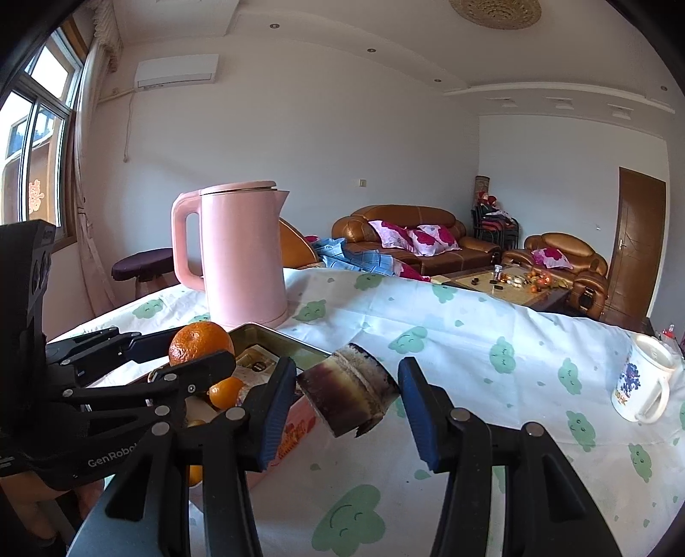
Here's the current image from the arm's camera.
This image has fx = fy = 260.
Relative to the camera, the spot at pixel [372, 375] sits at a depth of 0.11 meters.
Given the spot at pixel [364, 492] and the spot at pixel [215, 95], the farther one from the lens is the spot at pixel [215, 95].
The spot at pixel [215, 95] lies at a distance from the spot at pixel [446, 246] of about 2.95 meters.
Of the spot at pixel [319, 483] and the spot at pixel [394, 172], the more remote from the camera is the spot at pixel [394, 172].
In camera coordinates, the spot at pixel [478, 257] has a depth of 2.84 meters.
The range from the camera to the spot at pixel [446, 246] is 2.85 meters.
